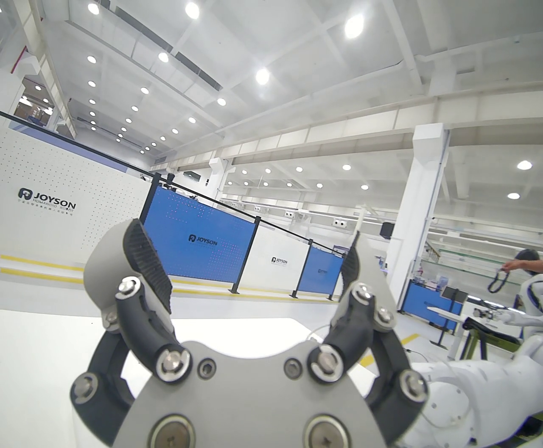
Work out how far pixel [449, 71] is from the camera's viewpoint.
About 3.21 m.
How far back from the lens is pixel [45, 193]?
Roughly 1.53 m from the viewpoint.
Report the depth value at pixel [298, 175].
7.34 m from the camera.
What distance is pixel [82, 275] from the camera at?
Roughly 1.74 m from the viewpoint.
